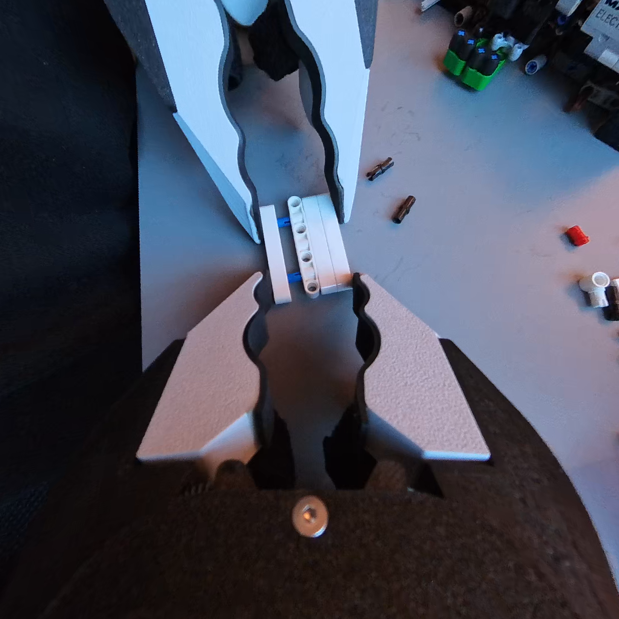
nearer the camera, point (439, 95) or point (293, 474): point (293, 474)
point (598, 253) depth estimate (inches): 5.9
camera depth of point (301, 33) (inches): 4.5
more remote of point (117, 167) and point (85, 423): point (117, 167)
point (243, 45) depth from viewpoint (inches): 7.7
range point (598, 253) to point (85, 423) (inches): 10.5
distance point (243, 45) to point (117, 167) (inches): 4.5
